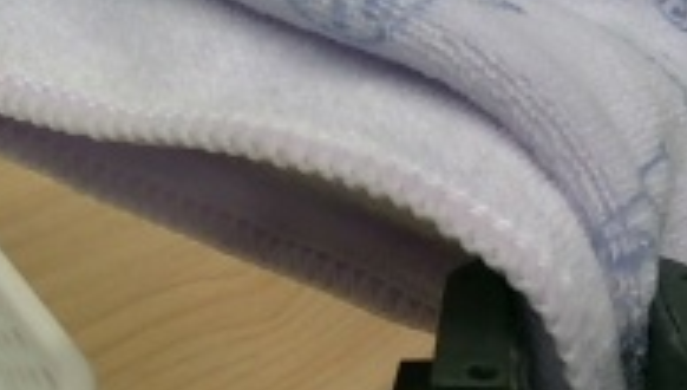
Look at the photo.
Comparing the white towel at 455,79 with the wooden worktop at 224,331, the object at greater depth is the wooden worktop.
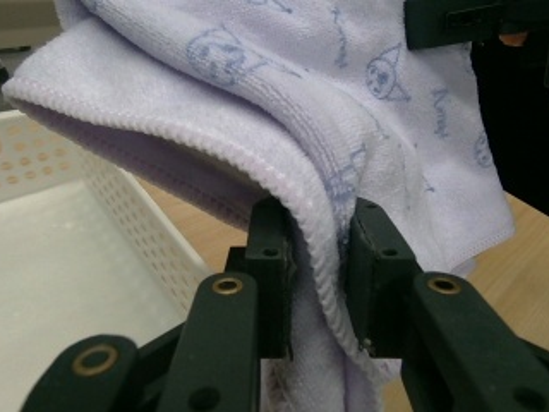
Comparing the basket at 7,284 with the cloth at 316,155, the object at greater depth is the basket.
